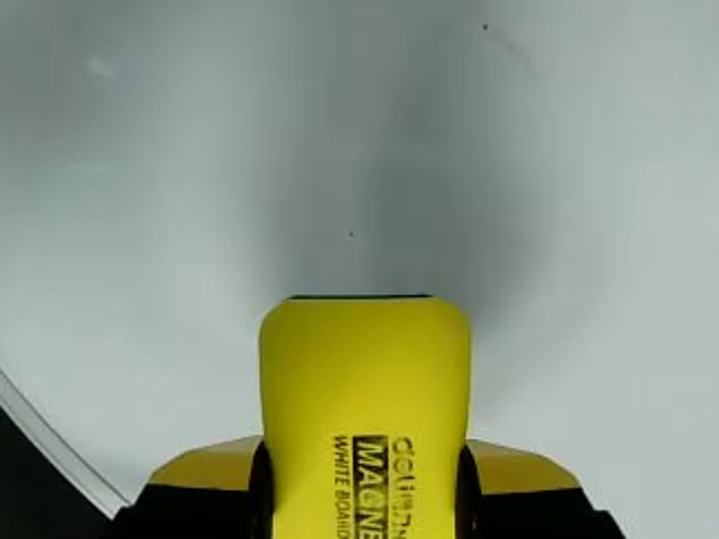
What is the distance between the camera and the point at (x=174, y=369), in cm?
18
Any idea how far the point at (x=382, y=506) is from the point at (x=103, y=185), in cm?
17
How far does the camera sit from the point at (x=638, y=136), in cm?
17
I'm wondering how far the point at (x=638, y=136) is from the point at (x=227, y=38). [cm]
18
Which is closer to where the photo was taken from, the point at (x=382, y=506) or the point at (x=227, y=38)?
point at (x=382, y=506)
I need the actual distance from the point at (x=96, y=413) to the point at (x=580, y=14), not the on-screen one. [cm]
28
